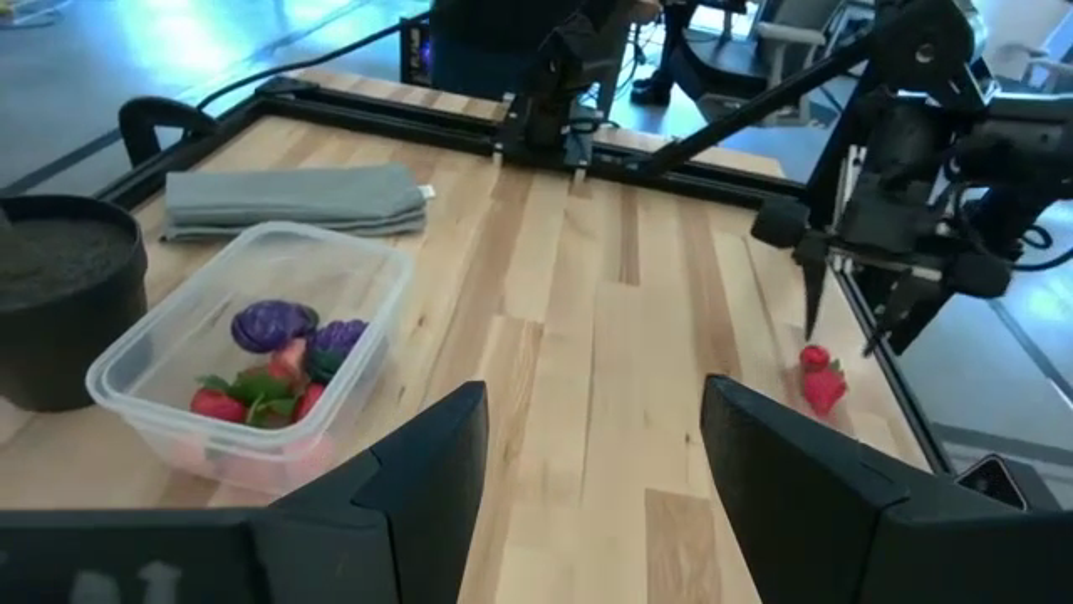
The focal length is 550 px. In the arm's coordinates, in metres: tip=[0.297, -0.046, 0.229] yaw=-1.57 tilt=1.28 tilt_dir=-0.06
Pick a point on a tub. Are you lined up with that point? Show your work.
Tub: at (252, 361)
Spot straight below the gripper: below the image
Offset right in the image ≈ -0.173 m
Offset up in the image ≈ 0.198 m
Image right, in the arm's axes = (cos(yaw), sin(yaw)) = (cos(-1.57), sin(-1.57)) = (0.001, -1.000)
Image up, in the arm's axes = (-sin(yaw), cos(yaw)) = (1.000, 0.001)
Move = offset right * image right + offset up * image up = -0.173 * (0.001, -1.000) + 0.198 * (1.000, 0.001) = (0.198, 0.173) m
Target = tip + move = (0.297, -0.046) + (0.198, 0.173) = (0.495, 0.127) m
Distance to move = sqrt(0.198^2 + 0.173^2) = 0.263 m
Lined up (within 0.02 m)? 0.263 >= 0.02, so no
